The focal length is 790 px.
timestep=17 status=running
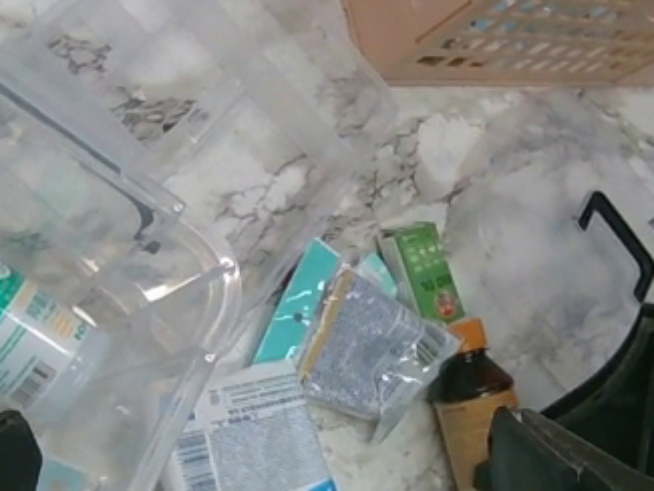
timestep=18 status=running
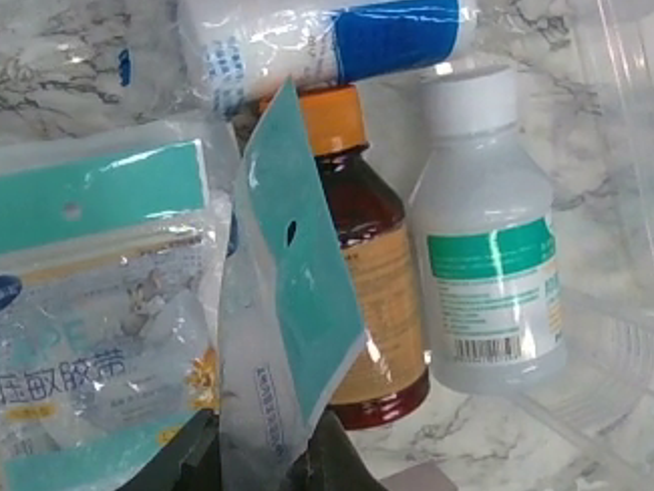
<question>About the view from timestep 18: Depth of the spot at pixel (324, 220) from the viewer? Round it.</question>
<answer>13 centimeters, roughly.</answer>
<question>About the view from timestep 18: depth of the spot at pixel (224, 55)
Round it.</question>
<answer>Its depth is about 21 centimeters.</answer>
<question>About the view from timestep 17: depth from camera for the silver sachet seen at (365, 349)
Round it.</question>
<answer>40 centimeters.</answer>
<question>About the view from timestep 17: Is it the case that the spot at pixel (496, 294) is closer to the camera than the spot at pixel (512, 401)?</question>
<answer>no</answer>
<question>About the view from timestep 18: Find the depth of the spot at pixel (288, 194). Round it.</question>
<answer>Approximately 14 centimeters.</answer>
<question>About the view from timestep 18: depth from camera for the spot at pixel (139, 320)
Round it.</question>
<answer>Around 22 centimeters.</answer>
